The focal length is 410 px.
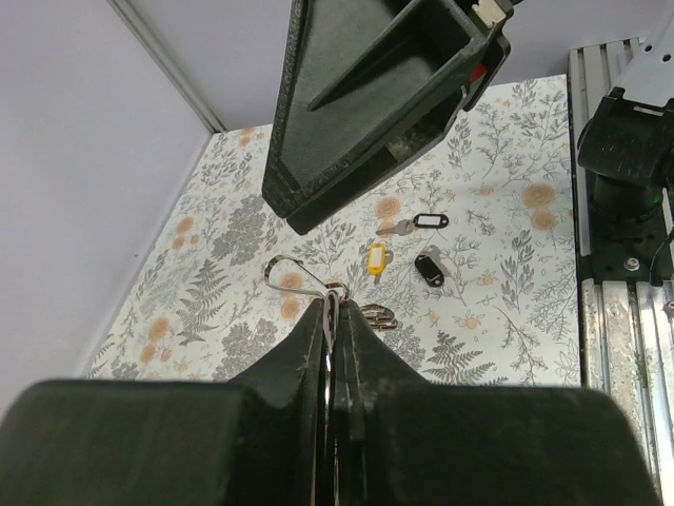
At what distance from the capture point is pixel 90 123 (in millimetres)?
704

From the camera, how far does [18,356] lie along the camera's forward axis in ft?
1.99

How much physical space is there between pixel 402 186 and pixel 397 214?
54 millimetres

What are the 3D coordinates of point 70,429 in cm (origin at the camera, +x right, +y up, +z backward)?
(-2.1, -1.3, -3.1)

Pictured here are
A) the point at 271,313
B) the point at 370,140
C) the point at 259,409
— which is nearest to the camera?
the point at 259,409

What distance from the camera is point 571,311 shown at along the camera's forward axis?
0.43 metres

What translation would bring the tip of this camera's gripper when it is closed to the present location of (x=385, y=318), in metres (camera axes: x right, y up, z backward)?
(0.061, -0.055, -0.354)

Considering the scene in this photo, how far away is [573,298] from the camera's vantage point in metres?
0.44

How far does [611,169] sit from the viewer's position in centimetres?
37.9

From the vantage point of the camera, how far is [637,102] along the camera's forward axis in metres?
0.36

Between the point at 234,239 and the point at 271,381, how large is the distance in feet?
2.13

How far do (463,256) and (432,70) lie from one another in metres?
0.41

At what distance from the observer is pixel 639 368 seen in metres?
0.38

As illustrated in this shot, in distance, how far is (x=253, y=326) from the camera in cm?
58.4

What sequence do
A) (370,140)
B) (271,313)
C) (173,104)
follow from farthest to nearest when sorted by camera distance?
1. (173,104)
2. (271,313)
3. (370,140)

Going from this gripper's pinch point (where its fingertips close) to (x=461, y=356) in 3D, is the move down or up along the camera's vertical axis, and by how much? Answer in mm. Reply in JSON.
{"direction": "down", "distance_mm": 90}

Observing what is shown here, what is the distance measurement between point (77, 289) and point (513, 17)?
82.9cm

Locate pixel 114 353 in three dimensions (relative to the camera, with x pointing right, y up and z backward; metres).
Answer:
(-0.368, -0.155, -0.663)

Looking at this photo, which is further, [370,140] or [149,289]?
[149,289]

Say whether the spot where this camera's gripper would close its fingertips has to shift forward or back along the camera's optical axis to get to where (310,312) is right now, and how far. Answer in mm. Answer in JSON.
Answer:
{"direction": "back", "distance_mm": 24}

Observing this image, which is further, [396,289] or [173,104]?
[173,104]

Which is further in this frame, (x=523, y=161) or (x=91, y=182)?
(x=91, y=182)

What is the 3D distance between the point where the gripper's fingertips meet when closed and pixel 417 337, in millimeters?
354

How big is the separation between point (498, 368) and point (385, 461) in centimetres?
44.1

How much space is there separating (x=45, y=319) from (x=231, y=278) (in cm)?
29.9

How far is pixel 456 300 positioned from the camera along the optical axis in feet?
1.60

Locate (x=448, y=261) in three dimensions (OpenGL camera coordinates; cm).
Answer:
(13.8, -0.4, -52.2)
